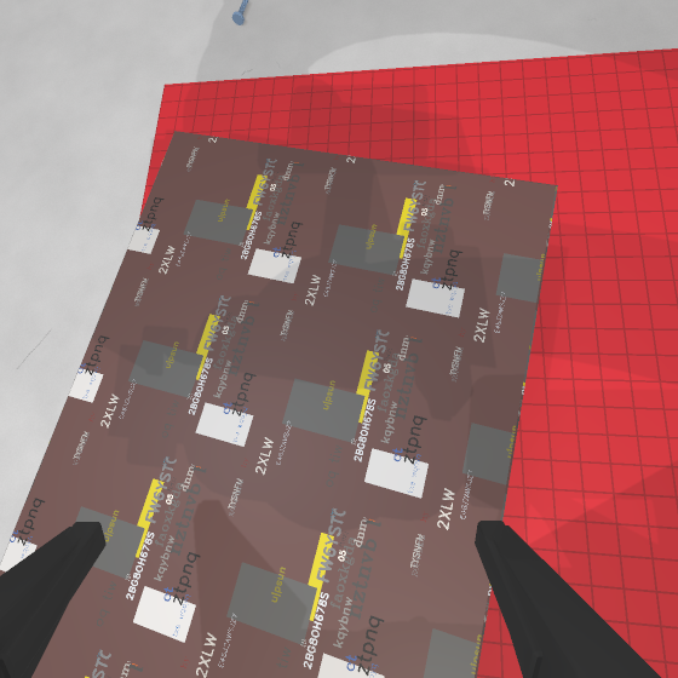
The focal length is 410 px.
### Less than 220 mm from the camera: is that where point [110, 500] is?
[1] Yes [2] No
1

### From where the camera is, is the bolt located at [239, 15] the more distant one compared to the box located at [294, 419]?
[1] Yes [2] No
1

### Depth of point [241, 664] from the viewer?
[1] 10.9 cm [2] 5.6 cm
1

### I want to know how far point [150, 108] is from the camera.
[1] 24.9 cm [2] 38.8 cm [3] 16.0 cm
1

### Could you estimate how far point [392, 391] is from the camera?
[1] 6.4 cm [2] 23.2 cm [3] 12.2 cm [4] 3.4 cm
3

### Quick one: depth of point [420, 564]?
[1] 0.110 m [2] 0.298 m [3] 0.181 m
1

